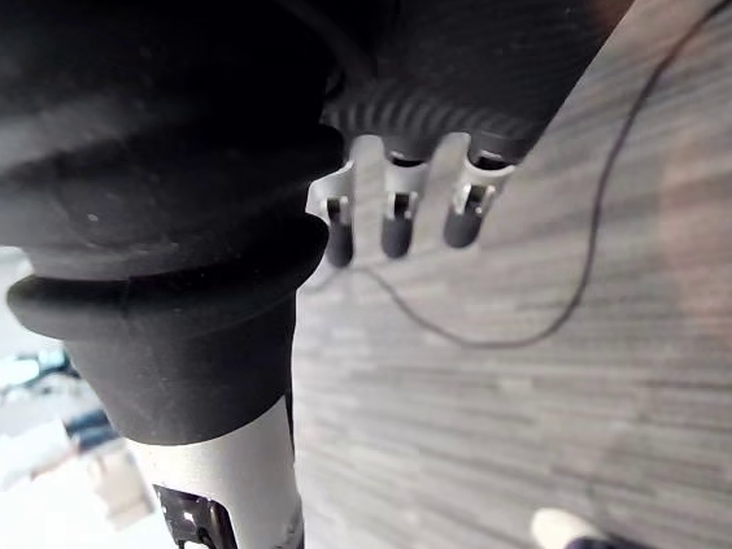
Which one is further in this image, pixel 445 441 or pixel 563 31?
pixel 445 441

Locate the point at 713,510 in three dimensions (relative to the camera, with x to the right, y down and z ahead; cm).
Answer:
(55.6, 37.7, 59.2)

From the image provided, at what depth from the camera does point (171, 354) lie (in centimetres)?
6.1

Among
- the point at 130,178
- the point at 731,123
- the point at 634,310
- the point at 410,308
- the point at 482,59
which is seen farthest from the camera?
the point at 410,308

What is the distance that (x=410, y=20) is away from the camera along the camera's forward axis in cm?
5.9

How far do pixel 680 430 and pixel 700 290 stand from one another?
229 mm

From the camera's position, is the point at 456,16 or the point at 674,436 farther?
the point at 674,436

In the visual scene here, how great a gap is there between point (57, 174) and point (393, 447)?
118.9cm

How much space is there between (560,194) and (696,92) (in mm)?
197

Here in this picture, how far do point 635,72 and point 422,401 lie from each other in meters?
0.763

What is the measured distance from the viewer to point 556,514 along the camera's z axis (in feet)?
2.498

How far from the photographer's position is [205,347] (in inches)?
2.48

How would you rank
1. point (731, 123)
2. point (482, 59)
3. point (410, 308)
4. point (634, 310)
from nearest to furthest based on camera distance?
point (482, 59) → point (731, 123) → point (634, 310) → point (410, 308)

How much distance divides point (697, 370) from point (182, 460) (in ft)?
2.380

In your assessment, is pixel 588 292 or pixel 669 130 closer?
pixel 669 130

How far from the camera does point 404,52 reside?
0.064 metres

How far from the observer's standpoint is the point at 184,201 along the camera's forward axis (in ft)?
0.168

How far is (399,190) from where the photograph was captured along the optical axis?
0.175 metres

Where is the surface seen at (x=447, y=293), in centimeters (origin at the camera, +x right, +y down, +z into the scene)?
(17.1, 4.4, 82.5)

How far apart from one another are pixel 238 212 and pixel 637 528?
917 mm

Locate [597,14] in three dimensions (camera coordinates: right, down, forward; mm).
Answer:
(44, -49, 77)

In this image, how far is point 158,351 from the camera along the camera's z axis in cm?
6.0

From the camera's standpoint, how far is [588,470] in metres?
0.705
